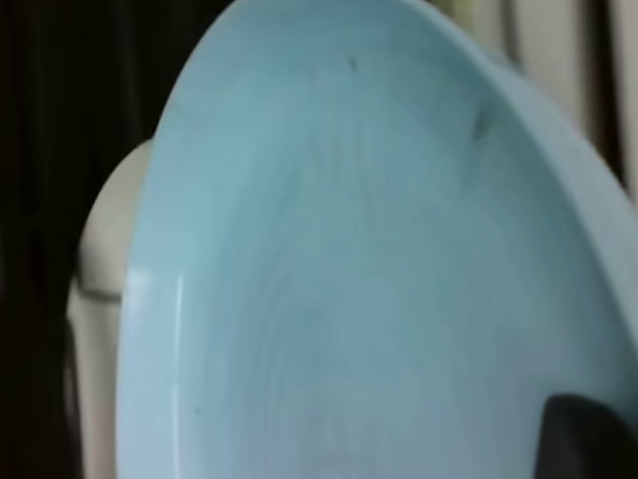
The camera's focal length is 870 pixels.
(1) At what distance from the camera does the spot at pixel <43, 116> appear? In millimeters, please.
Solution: 353
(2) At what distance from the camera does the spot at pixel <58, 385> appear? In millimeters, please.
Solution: 347
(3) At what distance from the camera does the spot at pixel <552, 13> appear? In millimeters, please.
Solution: 431
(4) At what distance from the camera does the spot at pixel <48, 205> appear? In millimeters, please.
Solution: 352
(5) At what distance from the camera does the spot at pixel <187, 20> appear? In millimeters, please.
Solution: 392
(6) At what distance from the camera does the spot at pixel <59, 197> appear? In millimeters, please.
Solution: 355
